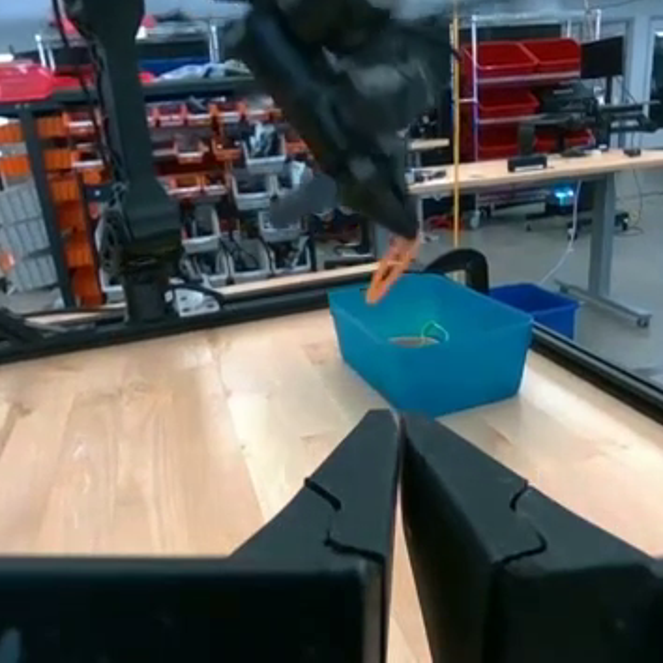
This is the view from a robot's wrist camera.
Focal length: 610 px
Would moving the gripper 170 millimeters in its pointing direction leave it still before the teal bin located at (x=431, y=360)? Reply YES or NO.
YES
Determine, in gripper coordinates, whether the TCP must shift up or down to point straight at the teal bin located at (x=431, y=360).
It's down.
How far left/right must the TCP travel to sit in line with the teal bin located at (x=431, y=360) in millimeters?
Close to 65 millimeters right.
